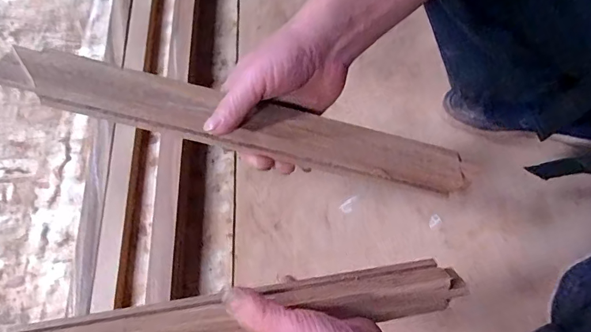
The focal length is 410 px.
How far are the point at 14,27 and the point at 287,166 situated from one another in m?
0.76

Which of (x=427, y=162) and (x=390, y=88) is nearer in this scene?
(x=427, y=162)

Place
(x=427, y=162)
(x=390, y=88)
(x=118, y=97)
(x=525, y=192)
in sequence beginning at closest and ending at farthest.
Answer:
(x=118, y=97)
(x=427, y=162)
(x=525, y=192)
(x=390, y=88)

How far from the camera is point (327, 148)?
32.9 cm

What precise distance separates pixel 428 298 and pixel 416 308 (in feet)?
0.04

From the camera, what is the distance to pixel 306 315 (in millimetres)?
287

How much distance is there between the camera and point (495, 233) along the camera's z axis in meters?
0.63

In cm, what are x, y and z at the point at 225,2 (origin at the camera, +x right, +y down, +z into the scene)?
(-13.3, -31.1, 78.2)

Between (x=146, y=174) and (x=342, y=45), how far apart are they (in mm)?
472

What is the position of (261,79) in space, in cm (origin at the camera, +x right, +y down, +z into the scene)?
(-2.5, -6.3, 29.9)

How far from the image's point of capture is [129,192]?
672mm

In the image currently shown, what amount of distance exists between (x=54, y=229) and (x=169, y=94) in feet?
1.55

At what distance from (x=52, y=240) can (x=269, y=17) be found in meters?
0.55

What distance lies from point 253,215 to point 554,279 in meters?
0.46

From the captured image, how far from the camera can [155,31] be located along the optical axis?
78.3cm

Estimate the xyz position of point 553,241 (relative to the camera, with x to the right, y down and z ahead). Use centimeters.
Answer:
(39.3, 11.6, 61.9)

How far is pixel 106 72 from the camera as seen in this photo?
31.7 centimetres

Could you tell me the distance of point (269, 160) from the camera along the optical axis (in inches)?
13.26

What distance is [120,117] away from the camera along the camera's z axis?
1.057 ft

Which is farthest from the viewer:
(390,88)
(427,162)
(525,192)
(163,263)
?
(390,88)

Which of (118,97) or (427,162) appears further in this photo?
(427,162)

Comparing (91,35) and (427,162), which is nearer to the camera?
(427,162)

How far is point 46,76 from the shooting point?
0.30m
